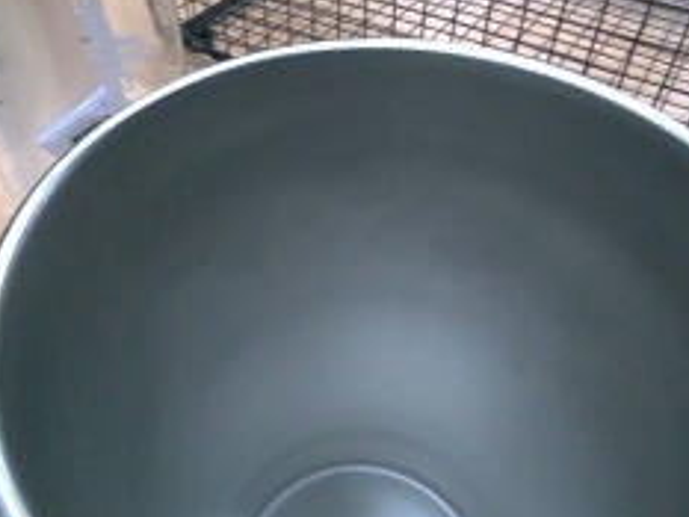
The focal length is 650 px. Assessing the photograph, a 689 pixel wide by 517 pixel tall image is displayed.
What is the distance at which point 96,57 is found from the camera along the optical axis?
0.150m

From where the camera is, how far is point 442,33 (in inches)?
14.00

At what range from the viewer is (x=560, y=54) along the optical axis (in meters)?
0.345

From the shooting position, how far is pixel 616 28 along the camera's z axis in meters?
0.363

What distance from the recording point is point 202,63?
336 mm

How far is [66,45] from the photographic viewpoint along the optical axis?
0.145 metres

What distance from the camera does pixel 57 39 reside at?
5.63 inches

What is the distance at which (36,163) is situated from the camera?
15.9cm
